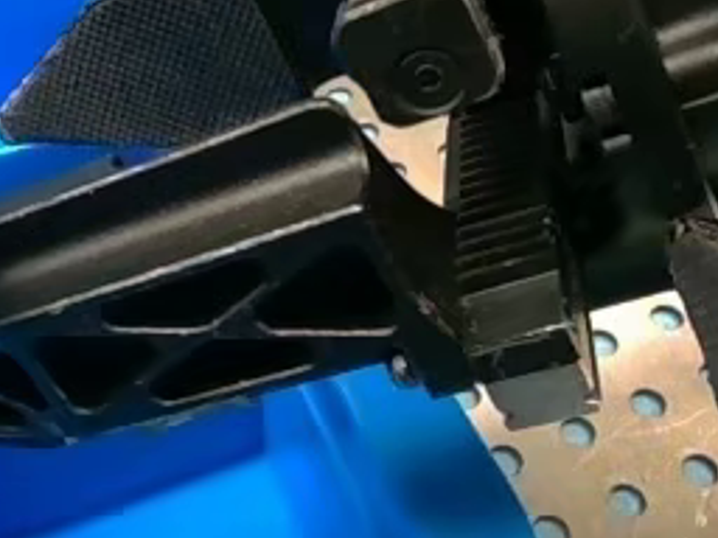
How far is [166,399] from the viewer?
11.3cm

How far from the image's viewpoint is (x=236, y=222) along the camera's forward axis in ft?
0.326

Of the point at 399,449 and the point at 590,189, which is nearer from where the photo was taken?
the point at 590,189

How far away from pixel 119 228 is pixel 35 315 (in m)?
0.011

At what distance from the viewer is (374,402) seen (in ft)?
0.490

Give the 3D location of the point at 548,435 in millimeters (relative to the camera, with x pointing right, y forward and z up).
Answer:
(36, 228, -32)

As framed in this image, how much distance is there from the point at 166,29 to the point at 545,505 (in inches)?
4.49

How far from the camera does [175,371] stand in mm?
110

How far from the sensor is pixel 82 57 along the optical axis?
6.70 inches

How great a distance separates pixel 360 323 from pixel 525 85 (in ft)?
0.111

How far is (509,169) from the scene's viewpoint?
0.115m

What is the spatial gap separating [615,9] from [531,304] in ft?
0.092

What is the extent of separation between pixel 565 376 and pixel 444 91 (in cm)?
2.9

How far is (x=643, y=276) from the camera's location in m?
0.121

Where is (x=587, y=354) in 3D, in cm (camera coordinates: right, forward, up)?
(2.1, 10.9, -0.8)

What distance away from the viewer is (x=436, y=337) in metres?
0.104

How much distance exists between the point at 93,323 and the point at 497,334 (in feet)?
0.122

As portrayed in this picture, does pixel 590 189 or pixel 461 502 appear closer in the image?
pixel 590 189

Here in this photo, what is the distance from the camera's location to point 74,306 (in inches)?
4.04

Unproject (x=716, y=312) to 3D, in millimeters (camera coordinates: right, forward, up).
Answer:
(31, 103, -3)
